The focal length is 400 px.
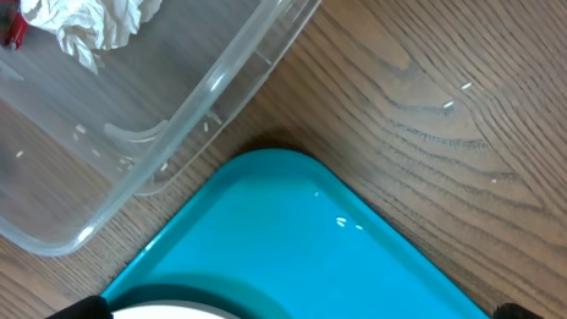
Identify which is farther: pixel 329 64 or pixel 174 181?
pixel 174 181

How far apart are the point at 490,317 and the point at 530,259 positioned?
0.050m

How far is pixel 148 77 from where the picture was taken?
0.250 meters

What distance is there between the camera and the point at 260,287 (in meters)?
0.274

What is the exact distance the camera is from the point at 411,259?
0.854ft

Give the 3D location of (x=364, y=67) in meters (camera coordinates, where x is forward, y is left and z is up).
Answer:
(0.241, -0.050, 0.055)

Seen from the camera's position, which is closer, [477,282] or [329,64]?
[329,64]

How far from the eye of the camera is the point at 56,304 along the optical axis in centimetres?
29.0

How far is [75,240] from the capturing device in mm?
163

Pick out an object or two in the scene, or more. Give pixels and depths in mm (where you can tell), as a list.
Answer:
- clear tub (218, 93)
- tissue ball (83, 0): 198 mm

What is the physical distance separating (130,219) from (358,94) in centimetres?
17.2

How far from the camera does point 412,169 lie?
0.252 metres

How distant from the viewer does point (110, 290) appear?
27.3cm

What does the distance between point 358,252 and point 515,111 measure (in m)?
0.133

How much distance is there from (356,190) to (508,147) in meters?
0.101

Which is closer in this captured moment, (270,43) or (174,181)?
(270,43)

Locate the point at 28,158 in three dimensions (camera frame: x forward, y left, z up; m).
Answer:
(0.266, 0.166, 0.000)

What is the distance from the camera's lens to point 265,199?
0.260 m
